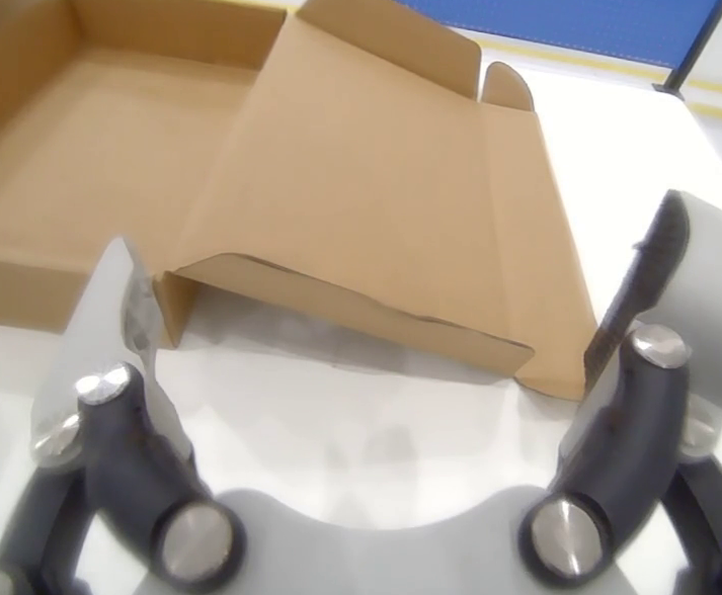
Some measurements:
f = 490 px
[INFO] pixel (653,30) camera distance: 208.3 centimeters
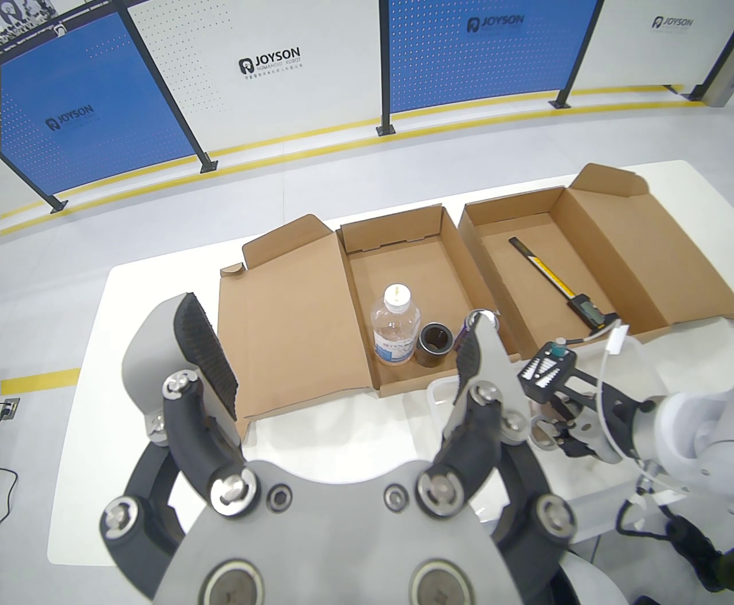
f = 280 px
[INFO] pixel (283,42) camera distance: 164.5 centimeters
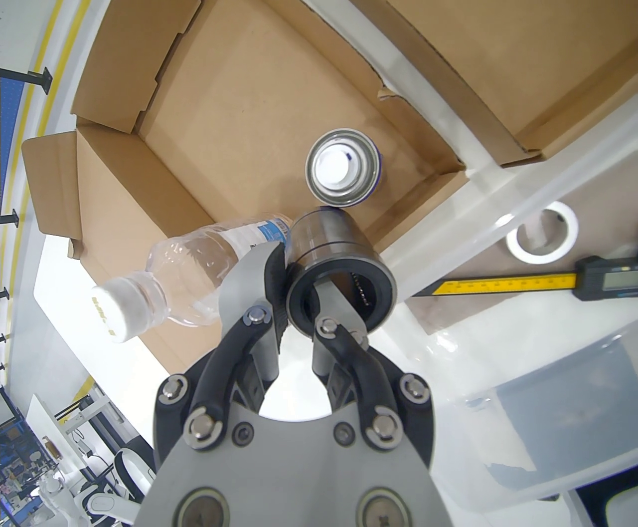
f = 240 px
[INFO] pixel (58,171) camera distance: 26.4 centimeters
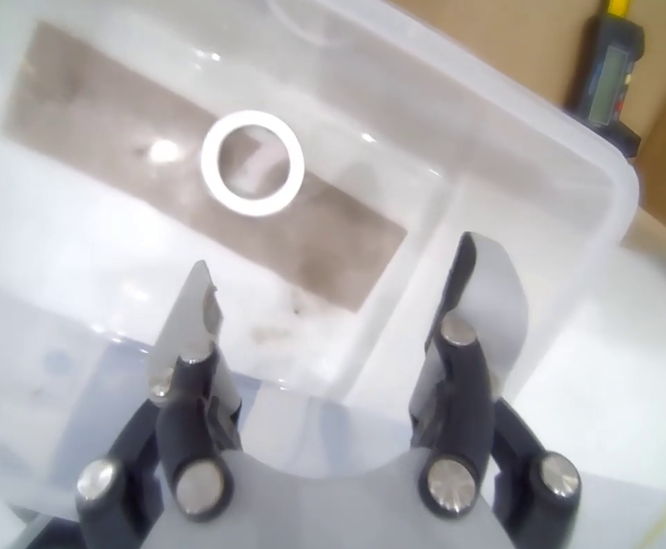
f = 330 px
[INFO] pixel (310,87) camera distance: 16.7 centimeters
